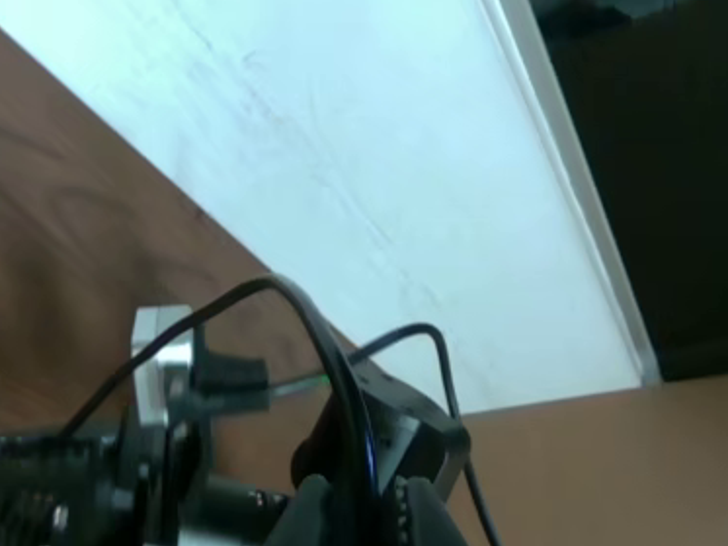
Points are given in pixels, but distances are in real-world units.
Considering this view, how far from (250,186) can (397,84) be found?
0.194 metres

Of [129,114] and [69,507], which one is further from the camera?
[129,114]

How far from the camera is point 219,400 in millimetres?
259

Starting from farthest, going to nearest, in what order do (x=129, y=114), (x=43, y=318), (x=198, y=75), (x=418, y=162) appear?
1. (x=418, y=162)
2. (x=129, y=114)
3. (x=198, y=75)
4. (x=43, y=318)

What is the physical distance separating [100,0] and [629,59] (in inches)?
19.15

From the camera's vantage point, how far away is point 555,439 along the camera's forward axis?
3.412ft

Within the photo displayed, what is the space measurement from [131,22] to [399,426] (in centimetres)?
40.8

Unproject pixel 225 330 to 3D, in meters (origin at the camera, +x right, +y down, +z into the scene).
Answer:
(-0.148, 0.062, 0.678)

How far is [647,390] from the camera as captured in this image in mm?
1009

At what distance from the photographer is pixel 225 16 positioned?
503 mm

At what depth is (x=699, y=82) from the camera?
651 mm

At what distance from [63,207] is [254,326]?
26.1 centimetres

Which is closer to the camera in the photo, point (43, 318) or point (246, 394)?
point (246, 394)

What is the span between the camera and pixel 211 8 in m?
0.499

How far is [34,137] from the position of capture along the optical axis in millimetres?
516

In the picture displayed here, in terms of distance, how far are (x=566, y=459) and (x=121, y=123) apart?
82.2 cm

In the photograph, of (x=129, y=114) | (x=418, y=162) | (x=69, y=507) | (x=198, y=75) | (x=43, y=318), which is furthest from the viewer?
(x=418, y=162)

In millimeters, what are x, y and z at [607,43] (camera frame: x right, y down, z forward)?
(237, -222, 616)

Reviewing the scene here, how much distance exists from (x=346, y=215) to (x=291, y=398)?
0.758ft

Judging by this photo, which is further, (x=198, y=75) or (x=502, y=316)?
(x=502, y=316)

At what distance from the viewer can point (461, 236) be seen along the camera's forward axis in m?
0.726

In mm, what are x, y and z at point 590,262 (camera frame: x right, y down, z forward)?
(274, -13, 766)

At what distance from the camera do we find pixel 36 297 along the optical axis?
1.583ft
